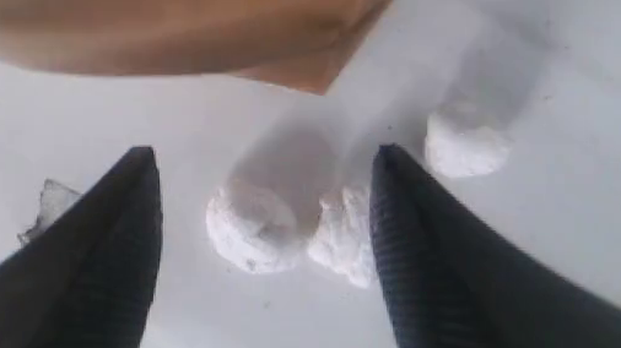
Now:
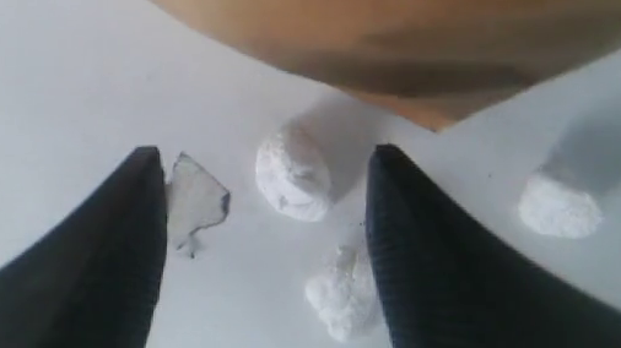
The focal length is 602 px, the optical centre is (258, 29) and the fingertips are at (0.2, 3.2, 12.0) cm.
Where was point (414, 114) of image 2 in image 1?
[296, 81]
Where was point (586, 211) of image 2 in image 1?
[490, 144]
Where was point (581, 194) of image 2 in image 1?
[482, 128]
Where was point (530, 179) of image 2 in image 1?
[430, 123]
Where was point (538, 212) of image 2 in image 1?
[444, 156]
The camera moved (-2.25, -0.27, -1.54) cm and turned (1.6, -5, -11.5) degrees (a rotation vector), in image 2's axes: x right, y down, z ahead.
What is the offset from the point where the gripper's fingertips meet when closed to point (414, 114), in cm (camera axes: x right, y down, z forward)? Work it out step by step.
Match in image 1: (296, 81)
Lens distortion: small
With the camera's turn undone = (296, 81) rotated by (-1.6, 5, 11.5) degrees = (336, 110)
Shift in x = 336 − 414 = -78 px
Pixels from centre = 336 − 258 = 78 px
Depth = (focal length × move right − pixels from centre × move ahead) ÷ shift = (602 × (-2.25) − 78 × (-1.54)) ÷ (-78) = (-1354.5 − (-120.12)) ÷ (-78) = -1234.38 ÷ (-78) = 15.8 cm
Right of the camera = (x − centre x) × depth ÷ focal length = (414 − 258) × 15.8 ÷ 602 = 4.1 cm
Down from the camera = (y − centre y) × depth ÷ focal length = (114 − 29) × 15.8 ÷ 602 = 2.2 cm
From the fingertips = (right, down, depth) − fingertips = (4.1, 2.2, 15.8) − (0.2, 3.2, 12.0) = (3.9, -1.0, 3.8) cm
Would the fingertips close on that exact spot? no
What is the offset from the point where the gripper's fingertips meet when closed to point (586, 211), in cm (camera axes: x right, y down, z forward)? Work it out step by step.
Match in image 1: (490, 144)
Lens distortion: small
With the camera's turn undone = (490, 144) rotated by (-1.6, 5, 11.5) degrees = (523, 217)
Shift in x = 523 − 586 = -63 px
Pixels from centre = 523 − 258 = 265 px
Depth = (focal length × move right − pixels from centre × move ahead) ÷ shift = (602 × (-2.25) − 265 × (-1.54)) ÷ (-63) = (-1354.5 − (-408.1)) ÷ (-63) = -946.4 ÷ (-63) = 15.0 cm
Right of the camera ≈ 8.0 cm
Down from the camera ≈ 4.5 cm
From the fingertips = (right, down, depth) − fingertips = (8.0, 4.5, 15.0) − (0.2, 3.2, 12.0) = (7.8, 1.3, 3.0) cm
Would the fingertips close on that exact spot? no
